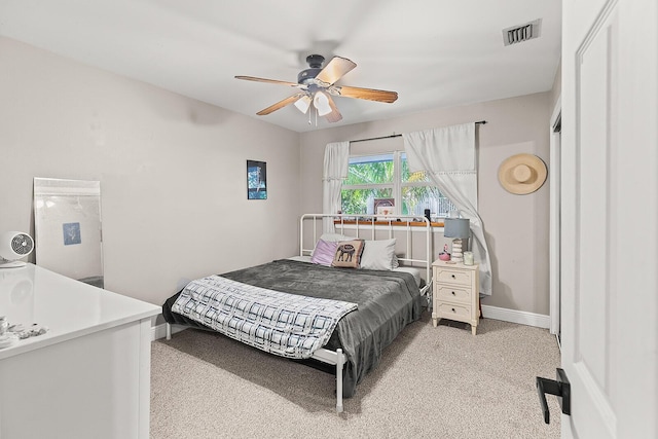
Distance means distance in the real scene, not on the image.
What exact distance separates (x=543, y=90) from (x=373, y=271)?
2602 millimetres

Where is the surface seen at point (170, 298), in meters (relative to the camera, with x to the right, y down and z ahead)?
(-1.53, 0.76, 3.07)

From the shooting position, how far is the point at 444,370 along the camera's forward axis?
8.38ft

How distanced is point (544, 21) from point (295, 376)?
304 centimetres

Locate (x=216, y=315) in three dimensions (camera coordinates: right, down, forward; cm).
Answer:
(-93, 79, 264)

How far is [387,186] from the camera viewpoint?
4.34 meters

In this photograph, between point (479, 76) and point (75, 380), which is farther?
point (479, 76)

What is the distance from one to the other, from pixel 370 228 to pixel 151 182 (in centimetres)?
269

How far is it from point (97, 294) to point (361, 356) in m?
1.60

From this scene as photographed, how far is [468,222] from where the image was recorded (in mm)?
3432

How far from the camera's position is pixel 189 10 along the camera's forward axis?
6.53 ft

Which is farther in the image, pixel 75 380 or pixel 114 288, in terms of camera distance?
pixel 114 288

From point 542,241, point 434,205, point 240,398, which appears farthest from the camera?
point 434,205

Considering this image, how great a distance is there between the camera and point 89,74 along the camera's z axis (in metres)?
2.71

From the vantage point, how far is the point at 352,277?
3391 mm

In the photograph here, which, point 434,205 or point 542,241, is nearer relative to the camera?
point 542,241

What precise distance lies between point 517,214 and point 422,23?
2.38 meters

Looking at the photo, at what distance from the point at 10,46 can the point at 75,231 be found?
139 centimetres

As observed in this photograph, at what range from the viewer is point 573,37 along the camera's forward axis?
2.31 ft

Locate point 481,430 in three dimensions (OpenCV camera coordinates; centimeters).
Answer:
(90, 124, 188)

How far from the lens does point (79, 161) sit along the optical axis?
105 inches

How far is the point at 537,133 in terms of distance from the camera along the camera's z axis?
3.39 metres

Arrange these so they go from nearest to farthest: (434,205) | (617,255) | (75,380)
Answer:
(617,255)
(75,380)
(434,205)
